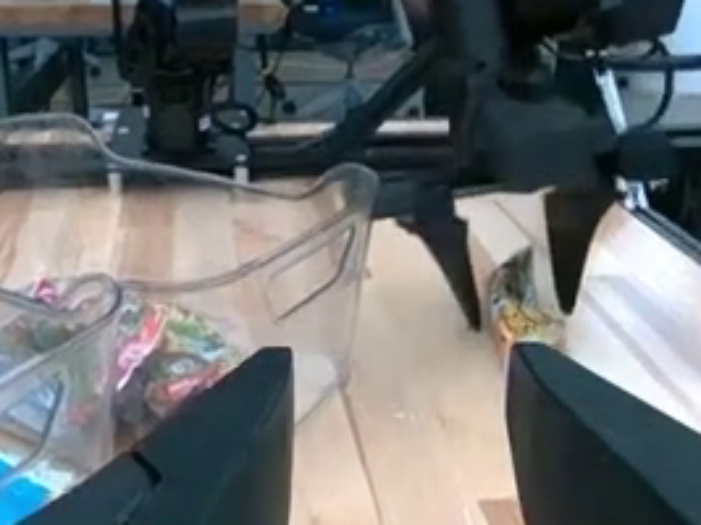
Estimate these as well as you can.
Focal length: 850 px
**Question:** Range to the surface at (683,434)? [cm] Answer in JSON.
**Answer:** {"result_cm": 7.9}

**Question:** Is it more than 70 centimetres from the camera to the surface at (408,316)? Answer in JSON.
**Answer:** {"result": false}

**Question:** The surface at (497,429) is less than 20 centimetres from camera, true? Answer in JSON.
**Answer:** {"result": false}

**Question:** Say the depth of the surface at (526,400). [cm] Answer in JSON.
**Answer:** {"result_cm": 9.7}

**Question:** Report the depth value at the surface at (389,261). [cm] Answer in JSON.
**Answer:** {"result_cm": 59.5}

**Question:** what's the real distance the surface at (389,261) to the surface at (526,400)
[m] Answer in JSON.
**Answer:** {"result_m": 0.498}

